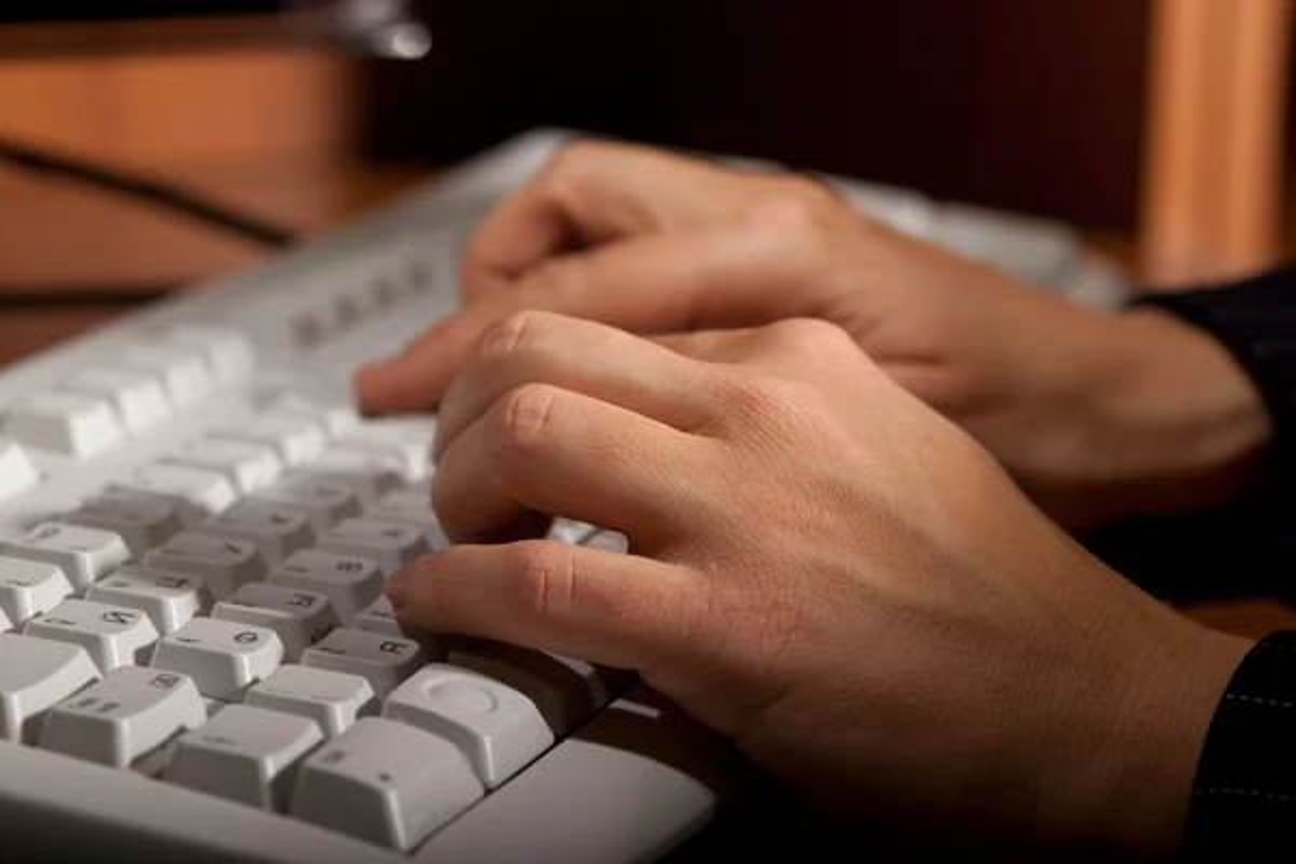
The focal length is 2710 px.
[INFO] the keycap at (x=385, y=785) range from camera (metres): 0.311
